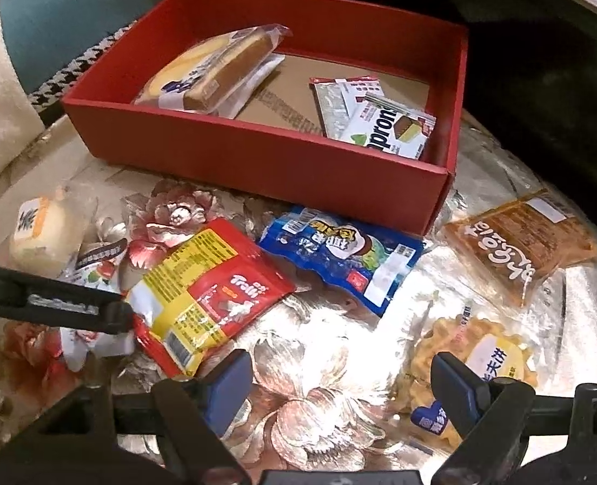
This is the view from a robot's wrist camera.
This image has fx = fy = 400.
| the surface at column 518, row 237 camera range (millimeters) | 249 |
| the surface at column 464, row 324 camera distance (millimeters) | 208 |
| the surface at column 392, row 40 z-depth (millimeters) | 328 |
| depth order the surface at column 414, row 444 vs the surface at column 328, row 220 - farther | surface at column 328, row 220 |
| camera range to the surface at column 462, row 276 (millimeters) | 256 |
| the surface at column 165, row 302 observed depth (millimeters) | 234 |
